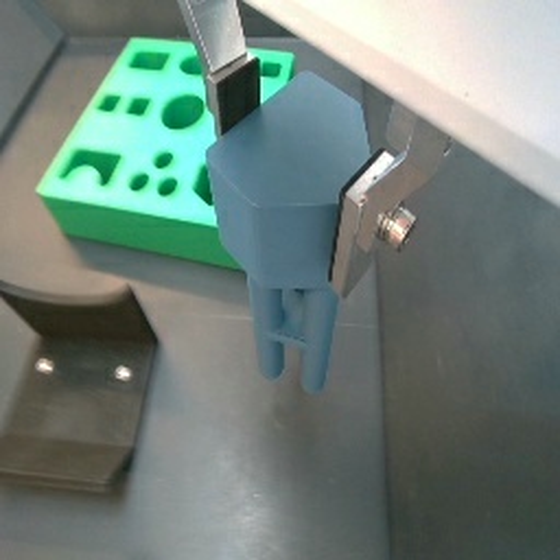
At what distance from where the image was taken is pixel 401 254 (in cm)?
32.1

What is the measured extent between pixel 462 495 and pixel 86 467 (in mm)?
263

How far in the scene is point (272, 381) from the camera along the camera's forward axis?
30.3cm

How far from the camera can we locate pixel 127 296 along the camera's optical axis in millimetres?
266

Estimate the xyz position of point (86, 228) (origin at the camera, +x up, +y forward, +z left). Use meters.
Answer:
(0.042, 0.371, 0.205)

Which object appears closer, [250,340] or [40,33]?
[250,340]

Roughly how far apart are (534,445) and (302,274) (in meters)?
0.159

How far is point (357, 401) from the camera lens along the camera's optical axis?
0.293 meters

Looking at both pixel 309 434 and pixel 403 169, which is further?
pixel 309 434

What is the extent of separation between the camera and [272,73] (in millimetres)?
439

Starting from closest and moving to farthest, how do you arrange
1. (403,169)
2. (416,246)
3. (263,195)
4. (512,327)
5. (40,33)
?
(403,169) → (263,195) → (512,327) → (416,246) → (40,33)

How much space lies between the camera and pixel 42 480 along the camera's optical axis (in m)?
0.242

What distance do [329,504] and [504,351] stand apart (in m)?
0.149

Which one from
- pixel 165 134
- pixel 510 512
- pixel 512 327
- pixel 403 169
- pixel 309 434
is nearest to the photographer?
pixel 403 169

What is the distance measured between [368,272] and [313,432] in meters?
0.136

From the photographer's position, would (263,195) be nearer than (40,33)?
Yes

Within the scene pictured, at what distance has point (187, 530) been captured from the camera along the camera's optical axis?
256 millimetres

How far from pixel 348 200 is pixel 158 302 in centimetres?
27.3

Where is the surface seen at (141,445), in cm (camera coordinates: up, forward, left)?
(-10.4, 28.4, 11.1)

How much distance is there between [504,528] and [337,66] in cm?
46.7

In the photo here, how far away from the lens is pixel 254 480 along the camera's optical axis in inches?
10.61

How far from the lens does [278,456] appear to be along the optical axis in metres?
0.277

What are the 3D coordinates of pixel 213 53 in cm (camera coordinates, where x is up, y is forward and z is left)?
(6.8, 13.6, 2.4)
